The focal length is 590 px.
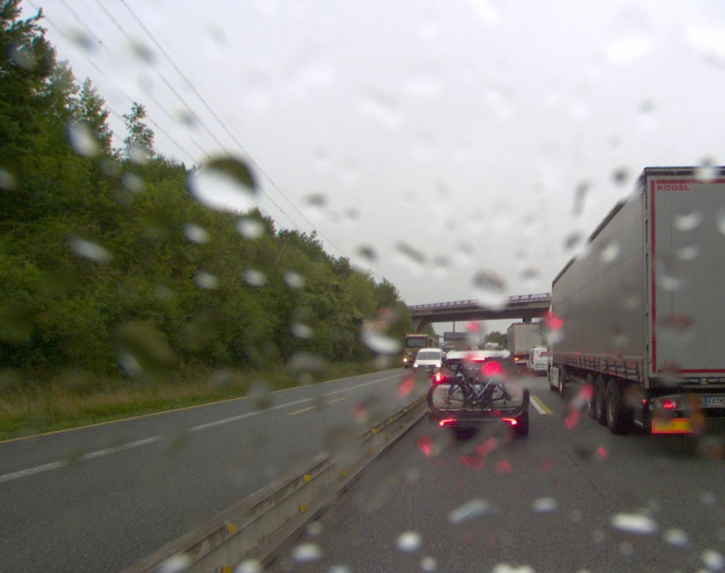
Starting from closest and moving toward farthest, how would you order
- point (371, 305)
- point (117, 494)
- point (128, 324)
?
1. point (117, 494)
2. point (128, 324)
3. point (371, 305)

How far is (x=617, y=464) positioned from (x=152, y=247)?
26917 millimetres

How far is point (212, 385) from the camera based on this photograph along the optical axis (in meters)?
22.8

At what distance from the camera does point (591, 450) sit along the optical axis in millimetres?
8267

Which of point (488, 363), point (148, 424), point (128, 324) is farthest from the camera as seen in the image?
point (128, 324)

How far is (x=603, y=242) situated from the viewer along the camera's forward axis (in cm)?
762

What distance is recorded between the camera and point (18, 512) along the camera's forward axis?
6478 mm

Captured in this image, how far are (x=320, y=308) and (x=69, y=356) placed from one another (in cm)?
3075

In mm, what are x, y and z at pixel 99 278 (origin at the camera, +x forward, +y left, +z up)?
(22620, 8581, 123)

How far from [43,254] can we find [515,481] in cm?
1847

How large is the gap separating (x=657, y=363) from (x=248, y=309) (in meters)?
26.7

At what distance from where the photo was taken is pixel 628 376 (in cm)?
743

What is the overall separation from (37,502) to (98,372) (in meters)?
15.4

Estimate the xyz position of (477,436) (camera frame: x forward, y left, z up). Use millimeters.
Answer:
(9166, -1874, -2370)

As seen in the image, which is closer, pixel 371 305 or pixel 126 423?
pixel 126 423

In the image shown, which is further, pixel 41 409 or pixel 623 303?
pixel 41 409

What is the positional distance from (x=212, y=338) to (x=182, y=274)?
625 centimetres

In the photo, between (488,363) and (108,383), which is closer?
(488,363)

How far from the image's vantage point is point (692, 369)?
23.3 ft

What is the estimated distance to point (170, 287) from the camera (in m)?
28.2

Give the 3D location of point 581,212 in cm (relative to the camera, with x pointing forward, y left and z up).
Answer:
(780, -301, 100)

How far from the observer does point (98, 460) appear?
9600 mm

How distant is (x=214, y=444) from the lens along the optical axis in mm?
10714
